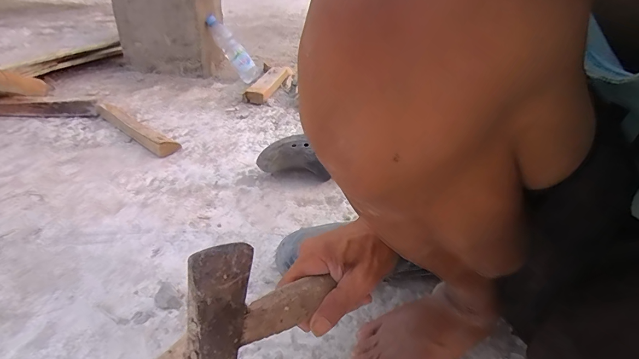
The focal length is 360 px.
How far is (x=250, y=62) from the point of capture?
1.21 m

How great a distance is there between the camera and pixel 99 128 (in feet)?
2.89

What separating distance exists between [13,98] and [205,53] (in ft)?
1.73

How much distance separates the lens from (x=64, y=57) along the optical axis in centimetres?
114.7

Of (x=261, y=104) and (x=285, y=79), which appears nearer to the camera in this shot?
(x=261, y=104)

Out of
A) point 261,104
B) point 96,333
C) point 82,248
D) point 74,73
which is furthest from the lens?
point 74,73

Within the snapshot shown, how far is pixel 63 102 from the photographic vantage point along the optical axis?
93.3cm

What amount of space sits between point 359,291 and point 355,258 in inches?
1.14

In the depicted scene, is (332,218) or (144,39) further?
(144,39)

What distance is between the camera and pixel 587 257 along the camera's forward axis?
0.867 feet

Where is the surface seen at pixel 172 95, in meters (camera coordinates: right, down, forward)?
(-0.445, -0.254, 1.091)

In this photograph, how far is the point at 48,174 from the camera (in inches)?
28.11

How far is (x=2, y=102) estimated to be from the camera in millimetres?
919

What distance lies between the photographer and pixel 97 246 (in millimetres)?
551

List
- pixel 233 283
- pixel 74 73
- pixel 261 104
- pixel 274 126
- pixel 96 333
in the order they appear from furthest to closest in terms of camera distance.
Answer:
pixel 74 73
pixel 261 104
pixel 274 126
pixel 96 333
pixel 233 283

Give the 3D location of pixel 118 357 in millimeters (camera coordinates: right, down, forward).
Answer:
(-227, 200, 406)

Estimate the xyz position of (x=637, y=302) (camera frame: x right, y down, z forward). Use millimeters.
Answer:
(172, 66, 195)

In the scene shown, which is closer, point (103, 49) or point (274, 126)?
point (274, 126)

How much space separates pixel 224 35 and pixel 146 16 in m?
0.23

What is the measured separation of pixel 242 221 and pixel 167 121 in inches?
18.31

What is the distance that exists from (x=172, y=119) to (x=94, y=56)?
1.952 ft

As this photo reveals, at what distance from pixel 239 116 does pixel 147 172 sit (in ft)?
1.04

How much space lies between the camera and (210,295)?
23.3cm
